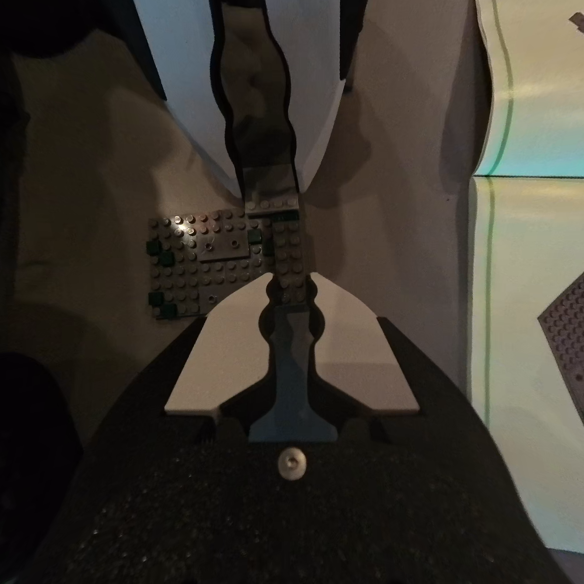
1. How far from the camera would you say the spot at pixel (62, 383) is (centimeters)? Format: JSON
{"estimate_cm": 15.6}
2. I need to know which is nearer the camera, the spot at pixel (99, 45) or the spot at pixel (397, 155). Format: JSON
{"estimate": "spot at pixel (397, 155)"}
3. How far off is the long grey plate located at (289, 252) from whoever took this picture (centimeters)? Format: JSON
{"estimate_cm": 14.3}
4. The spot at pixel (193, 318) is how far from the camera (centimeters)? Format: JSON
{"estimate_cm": 15.4}
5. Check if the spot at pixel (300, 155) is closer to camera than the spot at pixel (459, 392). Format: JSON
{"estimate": false}
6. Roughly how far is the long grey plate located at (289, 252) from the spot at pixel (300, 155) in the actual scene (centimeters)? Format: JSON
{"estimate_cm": 5.0}
